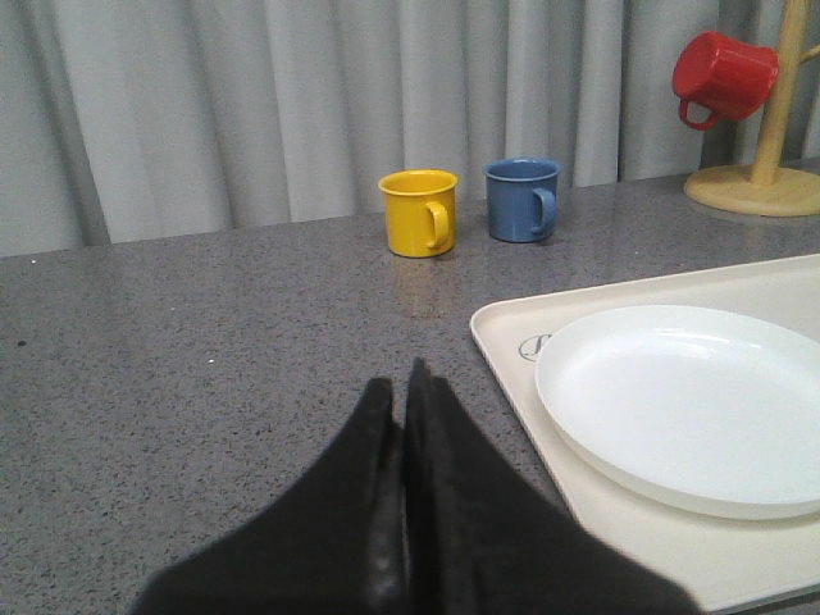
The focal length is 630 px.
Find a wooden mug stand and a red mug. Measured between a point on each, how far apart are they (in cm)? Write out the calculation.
Wooden mug stand: at (761, 188), depth ≈ 69.7 cm
Red mug: at (727, 76), depth ≈ 61.3 cm
Offset across the image ≈ 12.6 cm
Depth offset = 69.7 - 61.3 = 8.4 cm
Total distance = sqrt(offset across the image^2 + depth offset^2) = sqrt(12.6^2 + 8.4^2) = 15.1 cm
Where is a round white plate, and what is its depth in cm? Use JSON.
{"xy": [689, 404], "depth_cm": 37.9}
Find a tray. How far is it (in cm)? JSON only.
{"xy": [736, 564], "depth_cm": 28.0}
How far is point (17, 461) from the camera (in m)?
0.377
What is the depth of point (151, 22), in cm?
62.5
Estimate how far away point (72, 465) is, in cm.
37.0
